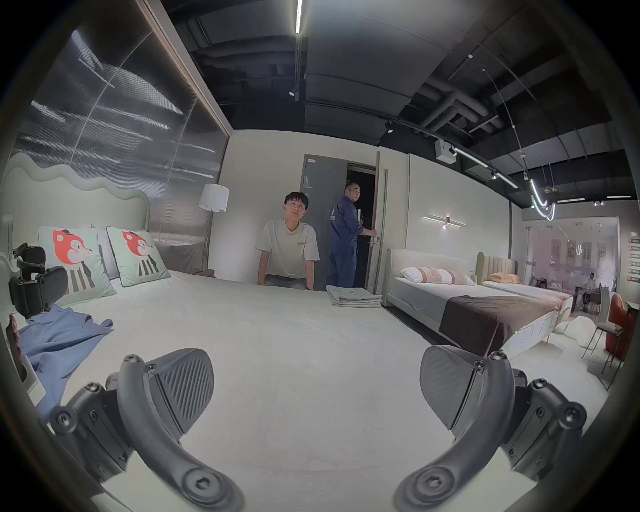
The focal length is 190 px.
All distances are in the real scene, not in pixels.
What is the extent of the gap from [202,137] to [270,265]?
2.091 m

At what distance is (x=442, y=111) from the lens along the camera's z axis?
212.7cm

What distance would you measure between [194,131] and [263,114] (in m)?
1.492

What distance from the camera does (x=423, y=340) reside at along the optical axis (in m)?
0.629

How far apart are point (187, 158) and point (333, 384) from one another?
2.601 metres

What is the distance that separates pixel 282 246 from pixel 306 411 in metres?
1.281

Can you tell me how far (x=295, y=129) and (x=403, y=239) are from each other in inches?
103.98

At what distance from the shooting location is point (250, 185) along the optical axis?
2.708 m

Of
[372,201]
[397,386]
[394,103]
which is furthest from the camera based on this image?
[372,201]

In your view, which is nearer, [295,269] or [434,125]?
[295,269]

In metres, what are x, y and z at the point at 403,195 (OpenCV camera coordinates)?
(1.457, -1.069, 2.999)

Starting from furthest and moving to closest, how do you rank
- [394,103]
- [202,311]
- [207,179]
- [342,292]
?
[207,179] → [394,103] → [342,292] → [202,311]

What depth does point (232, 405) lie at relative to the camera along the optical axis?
259mm

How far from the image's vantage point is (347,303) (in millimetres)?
1027

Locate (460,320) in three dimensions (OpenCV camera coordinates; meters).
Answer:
(1.194, 0.541, 1.271)

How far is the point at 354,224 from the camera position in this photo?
2.165 meters

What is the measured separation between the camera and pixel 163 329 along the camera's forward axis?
43.9 centimetres

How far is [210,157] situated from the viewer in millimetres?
2270

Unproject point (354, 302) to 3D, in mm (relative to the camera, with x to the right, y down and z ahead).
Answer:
(191, 257, 1031)

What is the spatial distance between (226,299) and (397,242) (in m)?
2.825

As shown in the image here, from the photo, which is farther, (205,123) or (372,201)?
(372,201)

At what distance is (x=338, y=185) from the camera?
2.877m

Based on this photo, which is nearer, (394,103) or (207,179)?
(394,103)
